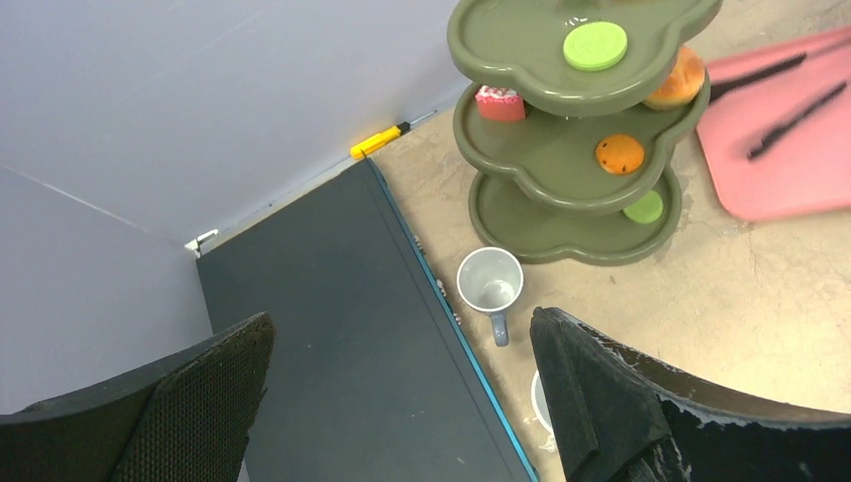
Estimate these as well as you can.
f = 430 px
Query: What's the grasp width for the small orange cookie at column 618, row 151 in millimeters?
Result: Side to side, the width of the small orange cookie at column 618, row 151 is about 41 mm.
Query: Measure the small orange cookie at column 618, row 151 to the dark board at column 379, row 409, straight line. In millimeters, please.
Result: A straight line from the small orange cookie at column 618, row 151 to the dark board at column 379, row 409 would be 360 mm long.
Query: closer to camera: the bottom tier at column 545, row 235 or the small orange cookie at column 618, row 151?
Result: Of the bottom tier at column 545, row 235 and the small orange cookie at column 618, row 151, nearest the camera position is the small orange cookie.
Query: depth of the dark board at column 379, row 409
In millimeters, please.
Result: The range from the camera to the dark board at column 379, row 409 is 472 mm.
